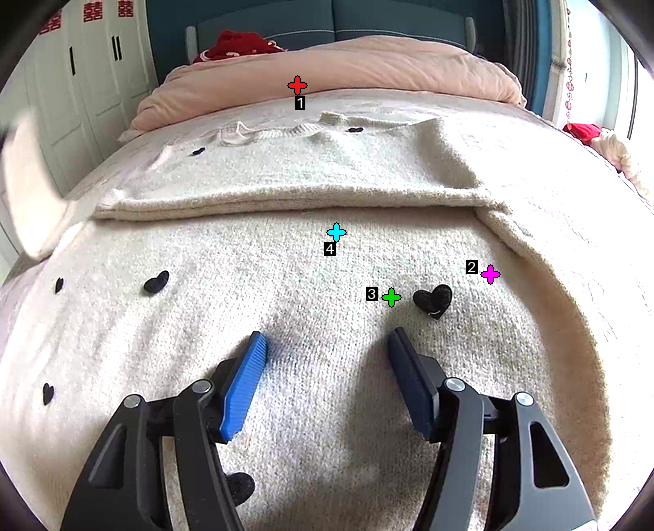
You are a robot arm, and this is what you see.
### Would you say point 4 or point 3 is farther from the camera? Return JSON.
{"result": "point 4"}

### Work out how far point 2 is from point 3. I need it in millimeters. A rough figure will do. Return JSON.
{"result_mm": 62}

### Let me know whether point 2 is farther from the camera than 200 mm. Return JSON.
{"result": false}

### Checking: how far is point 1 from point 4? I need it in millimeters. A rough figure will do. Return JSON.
{"result_mm": 754}

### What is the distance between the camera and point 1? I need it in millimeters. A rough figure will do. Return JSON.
{"result_mm": 626}

